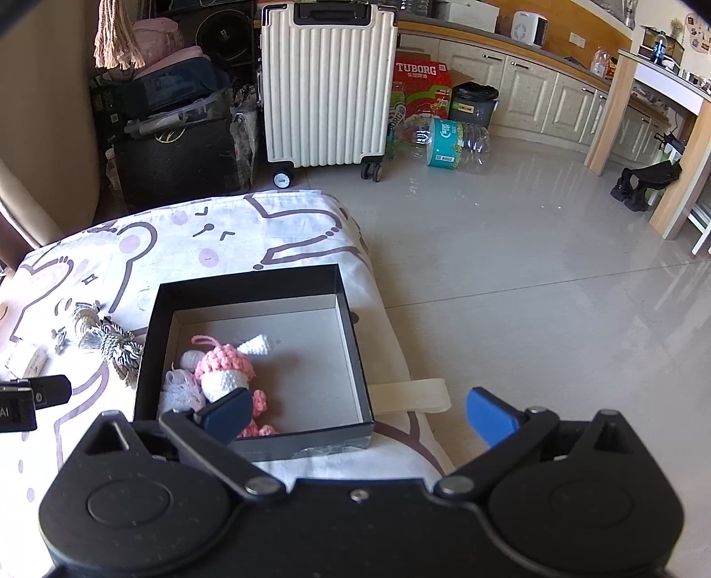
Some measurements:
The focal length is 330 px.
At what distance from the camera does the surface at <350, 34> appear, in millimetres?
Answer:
Approx. 604 mm.
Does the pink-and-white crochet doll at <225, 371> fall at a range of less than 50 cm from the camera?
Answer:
Yes.
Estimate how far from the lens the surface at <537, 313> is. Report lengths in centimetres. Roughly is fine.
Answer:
Approx. 65 cm.
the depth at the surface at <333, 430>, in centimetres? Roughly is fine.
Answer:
Approx. 23 cm.
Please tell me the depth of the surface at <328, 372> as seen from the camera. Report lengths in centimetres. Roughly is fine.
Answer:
Approx. 33 cm.
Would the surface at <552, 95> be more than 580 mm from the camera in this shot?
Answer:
Yes.
